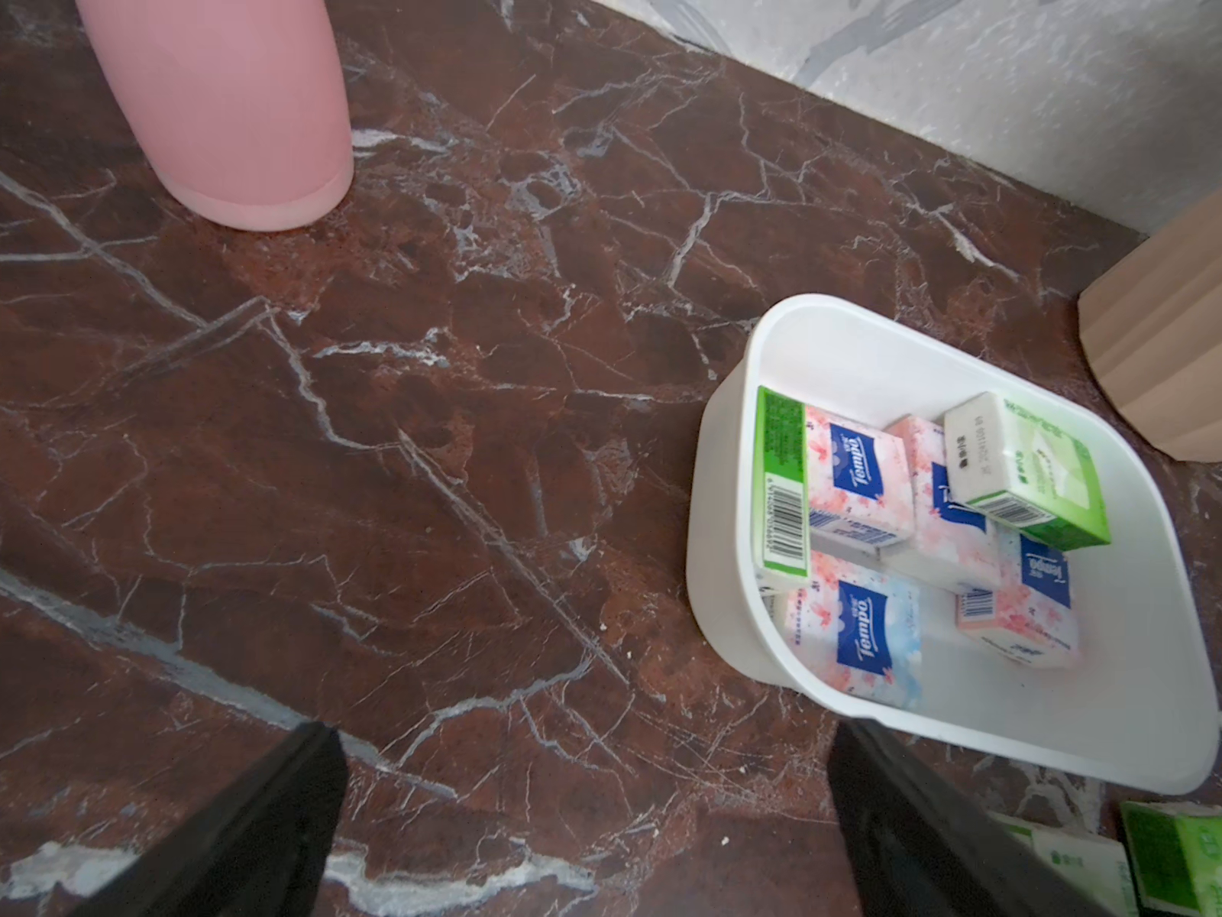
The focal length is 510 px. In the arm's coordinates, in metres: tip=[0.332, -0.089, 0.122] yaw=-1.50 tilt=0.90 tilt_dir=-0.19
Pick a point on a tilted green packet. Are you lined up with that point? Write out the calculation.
Tilted green packet: pixel (1023, 469)
Spot straight below the gripper: (493, 712)
Error right in the image ≈ 0.232 m
Error up in the image ≈ 0.095 m
Image right, in the arm's axes = (cos(yaw), sin(yaw)) = (cos(-1.50), sin(-1.50)) = (0.071, -0.997)
Image up, in the arm's axes = (-sin(yaw), cos(yaw)) = (0.997, 0.071)
Move = error right * image right + error up * image up = 0.232 * (0.071, -0.997) + 0.095 * (0.997, 0.071) = (0.111, -0.225) m
Goal = tip + move = (0.332, -0.089) + (0.111, -0.225) = (0.443, -0.314) m
Distance to move = sqrt(0.111^2 + (-0.225)^2) = 0.251 m
Lined up (within 0.02 m)? 0.251 >= 0.02, so no
